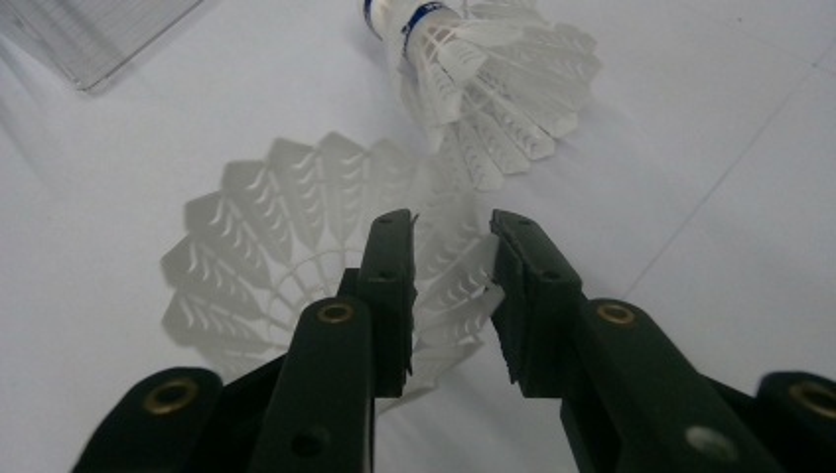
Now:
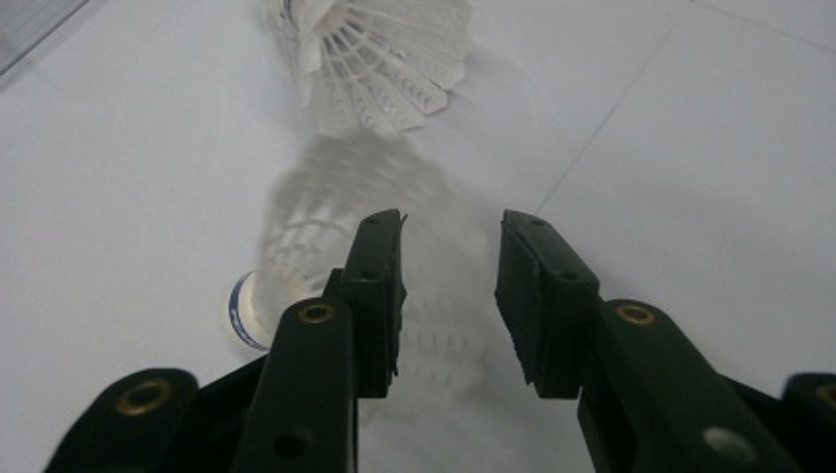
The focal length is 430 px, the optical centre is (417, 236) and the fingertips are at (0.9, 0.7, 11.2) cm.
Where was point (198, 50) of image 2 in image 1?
[299, 69]
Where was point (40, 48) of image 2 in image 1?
[143, 53]
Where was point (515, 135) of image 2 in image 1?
[623, 191]
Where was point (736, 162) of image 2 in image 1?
out of view
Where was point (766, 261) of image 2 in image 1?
out of view
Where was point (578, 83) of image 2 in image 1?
[692, 143]
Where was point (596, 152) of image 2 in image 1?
[706, 216]
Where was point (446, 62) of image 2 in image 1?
[559, 110]
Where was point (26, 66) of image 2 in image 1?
[129, 70]
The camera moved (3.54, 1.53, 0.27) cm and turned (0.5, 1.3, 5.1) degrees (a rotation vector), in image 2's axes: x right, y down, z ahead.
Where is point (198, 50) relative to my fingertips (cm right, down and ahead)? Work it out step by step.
Match in image 1: (299, 69)
Lens distortion: small
Corrected for the turn = (299, 69) rotated by (-0.5, -1.3, -5.1) degrees = (275, 84)
Disparity in x = 275 - 198 = 77 px
Pixels from centre = 275 - 417 = -142 px
Depth = (focal length * move right - pixels from centre * move ahead) / disparity = (430 * 3.54 - (-142) * 0.27) / 77 = (1522.2 - (-38.34)) / 77 = 1560.54 / 77 = 20.3 cm
Right of the camera = (x - centre x) * depth / focal length = (198 - 417) * 20.3 / 430 = -10.3 cm
Down from the camera = (y - centre y) * depth / focal length = (50 - 236) * 20.3 / 430 = -8.8 cm
From the fingertips = (right, down, depth) - fingertips = (-10.3, -8.8, 20.3) - (0.9, 0.7, 11.2) = (-11.2, -9.5, 9.1) cm
Would the fingertips close on that exact spot? no
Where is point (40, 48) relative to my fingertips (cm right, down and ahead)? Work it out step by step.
Match in image 1: (143, 53)
Lens distortion: small
Corrected for the turn = (143, 53) rotated by (-0.5, -1.3, -5.1) degrees = (115, 80)
Disparity in x = 115 - 40 = 75 px
Pixels from centre = 115 - 417 = -302 px
Depth = (focal length * move right - pixels from centre * move ahead) / disparity = (430 * 3.54 - (-302) * 0.27) / 75 = (1522.2 - (-81.54)) / 75 = 1603.74 / 75 = 21.4 cm
Right of the camera ≈ -18.9 cm
Down from the camera ≈ -9.4 cm
From the fingertips = (right, down, depth) - fingertips = (-18.9, -9.4, 21.4) - (0.9, 0.7, 11.2) = (-19.8, -10.1, 10.2) cm
Would the fingertips close on that exact spot? no
